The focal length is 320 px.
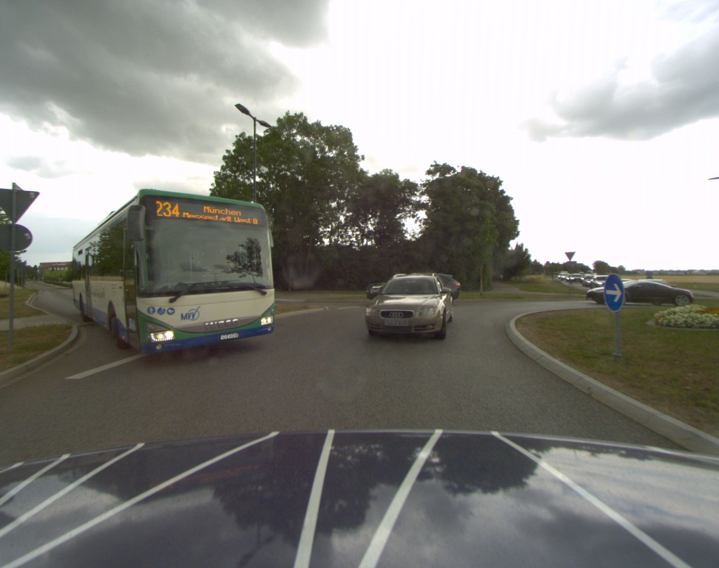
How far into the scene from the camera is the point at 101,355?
648 cm

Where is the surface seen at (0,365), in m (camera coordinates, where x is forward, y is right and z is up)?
(5.42, -6.71, -1.53)

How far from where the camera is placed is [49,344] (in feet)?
23.3

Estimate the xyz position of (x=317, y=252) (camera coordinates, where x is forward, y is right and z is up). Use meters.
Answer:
(31.34, -4.34, 3.17)

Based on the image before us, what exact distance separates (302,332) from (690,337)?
7938mm

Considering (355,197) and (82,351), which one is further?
(355,197)

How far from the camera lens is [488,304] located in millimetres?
17554

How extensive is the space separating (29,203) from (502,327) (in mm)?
11535

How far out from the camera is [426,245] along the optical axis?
2876 cm

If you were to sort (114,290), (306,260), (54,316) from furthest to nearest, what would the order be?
(306,260) > (54,316) > (114,290)

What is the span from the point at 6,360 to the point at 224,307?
4612 millimetres

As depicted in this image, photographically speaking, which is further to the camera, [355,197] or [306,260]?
[306,260]

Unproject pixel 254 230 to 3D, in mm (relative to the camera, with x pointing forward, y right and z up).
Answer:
(6187, -2113, 1069)

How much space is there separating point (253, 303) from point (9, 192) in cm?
590

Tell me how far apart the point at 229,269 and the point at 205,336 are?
1.85 m

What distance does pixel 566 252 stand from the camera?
85.6 ft

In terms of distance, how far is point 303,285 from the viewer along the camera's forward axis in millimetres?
31130

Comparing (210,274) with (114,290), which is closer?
(114,290)

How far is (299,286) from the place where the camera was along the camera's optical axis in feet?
101

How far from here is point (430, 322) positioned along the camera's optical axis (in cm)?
693

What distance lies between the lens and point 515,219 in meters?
45.5

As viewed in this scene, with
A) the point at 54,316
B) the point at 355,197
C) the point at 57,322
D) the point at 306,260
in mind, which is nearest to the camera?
the point at 57,322

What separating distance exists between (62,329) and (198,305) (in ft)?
26.3
